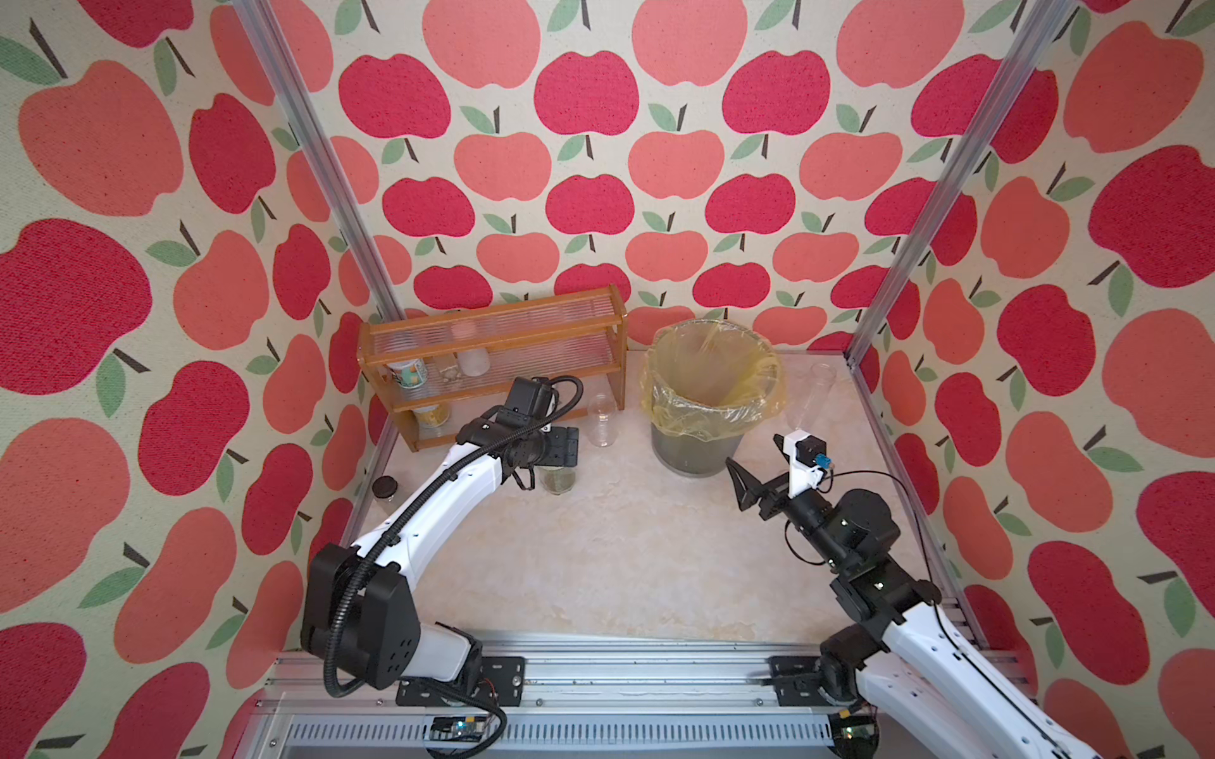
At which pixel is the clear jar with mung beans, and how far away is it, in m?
(602, 408), 0.993 m
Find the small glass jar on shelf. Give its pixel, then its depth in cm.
(452, 377), 96.4 cm
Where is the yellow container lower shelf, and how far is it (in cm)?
(435, 415), 102.3 cm
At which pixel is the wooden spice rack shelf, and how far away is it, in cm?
(416, 368), 93.0 cm
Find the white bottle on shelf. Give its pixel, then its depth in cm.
(474, 362), 97.1 cm
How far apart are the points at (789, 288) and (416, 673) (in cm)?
106.5
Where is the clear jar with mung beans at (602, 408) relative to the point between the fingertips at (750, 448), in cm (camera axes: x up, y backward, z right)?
5.8, -25.8, -23.9
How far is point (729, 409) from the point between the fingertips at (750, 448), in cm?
7.7
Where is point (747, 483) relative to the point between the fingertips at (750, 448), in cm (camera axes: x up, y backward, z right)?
-4.1, 7.8, -2.9
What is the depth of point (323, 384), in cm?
90.2
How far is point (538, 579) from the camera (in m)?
0.86
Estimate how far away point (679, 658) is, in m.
0.79
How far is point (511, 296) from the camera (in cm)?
113.8
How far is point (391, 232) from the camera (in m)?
1.00
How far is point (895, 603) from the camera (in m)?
0.55
